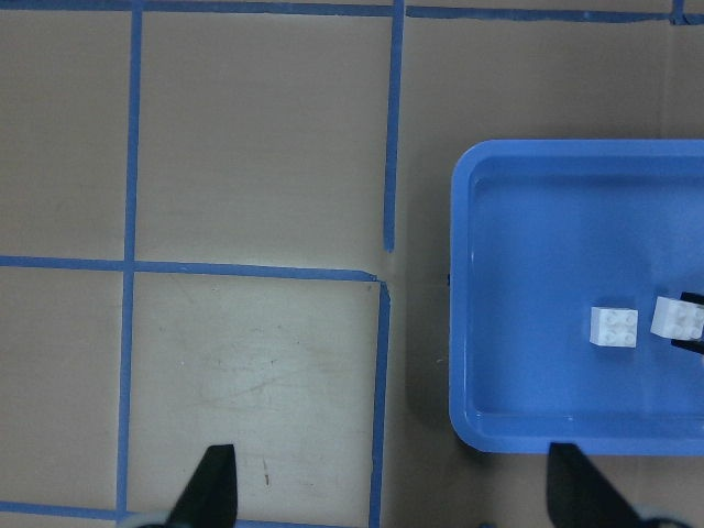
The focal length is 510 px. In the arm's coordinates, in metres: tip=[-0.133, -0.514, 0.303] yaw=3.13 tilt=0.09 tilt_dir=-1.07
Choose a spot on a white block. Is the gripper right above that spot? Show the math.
White block: pixel (614, 325)
Going straight down, the gripper lands at: (384, 319)
Error right in the picture ≈ 0.197 m
Error up in the picture ≈ -0.004 m
Picture right, in the arm's axes = (cos(yaw), sin(yaw)) = (cos(3.13), sin(3.13)) = (-1.000, 0.012)
Picture up, in the arm's axes = (-sin(yaw), cos(yaw)) = (-0.012, -1.000)
Move = error right × picture right + error up × picture up = 0.197 × (-1.000, 0.012) + (-0.004) × (-0.012, -1.000) = (-0.197, 0.006) m
Target = tip + move = (-0.133, -0.514) + (-0.197, 0.006) = (-0.330, -0.508) m
Distance to move = √((-0.197)² + 0.006²) = 0.197 m
Lined up (within 0.02 m)? 0.197 ≥ 0.02, so no
